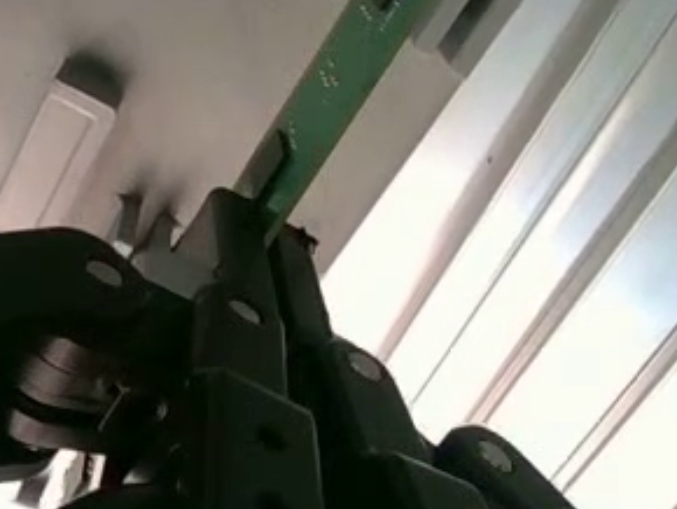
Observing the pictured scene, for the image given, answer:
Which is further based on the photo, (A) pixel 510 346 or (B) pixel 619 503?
(B) pixel 619 503

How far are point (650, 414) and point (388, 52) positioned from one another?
189 mm

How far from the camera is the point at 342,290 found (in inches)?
10.80

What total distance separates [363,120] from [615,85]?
0.066 m

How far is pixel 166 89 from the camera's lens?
23.3 cm

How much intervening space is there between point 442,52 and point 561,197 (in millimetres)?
69

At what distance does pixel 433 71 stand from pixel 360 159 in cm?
2.9

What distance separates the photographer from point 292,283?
149 millimetres

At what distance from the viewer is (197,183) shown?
0.805 feet

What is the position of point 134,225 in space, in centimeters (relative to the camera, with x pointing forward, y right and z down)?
(24.5, -5.5, -0.8)

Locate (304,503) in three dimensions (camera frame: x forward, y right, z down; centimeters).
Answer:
(8.7, -0.3, 2.3)

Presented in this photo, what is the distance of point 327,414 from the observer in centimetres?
12.1

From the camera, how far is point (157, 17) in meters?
0.225

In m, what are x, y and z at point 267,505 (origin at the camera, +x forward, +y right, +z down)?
(0.085, -0.007, 0.023)

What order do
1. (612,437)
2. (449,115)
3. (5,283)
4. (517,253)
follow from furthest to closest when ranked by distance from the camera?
1. (612,437)
2. (517,253)
3. (449,115)
4. (5,283)

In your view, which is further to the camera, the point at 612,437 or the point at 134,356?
the point at 612,437

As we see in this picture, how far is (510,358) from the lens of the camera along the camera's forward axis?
29.2 centimetres

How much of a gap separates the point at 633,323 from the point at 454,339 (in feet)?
0.172

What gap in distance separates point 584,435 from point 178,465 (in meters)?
0.240

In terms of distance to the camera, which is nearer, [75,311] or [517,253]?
[75,311]

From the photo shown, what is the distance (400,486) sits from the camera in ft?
0.329

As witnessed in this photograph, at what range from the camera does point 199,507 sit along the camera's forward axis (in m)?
0.079

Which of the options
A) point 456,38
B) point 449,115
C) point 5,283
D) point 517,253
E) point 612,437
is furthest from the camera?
point 612,437
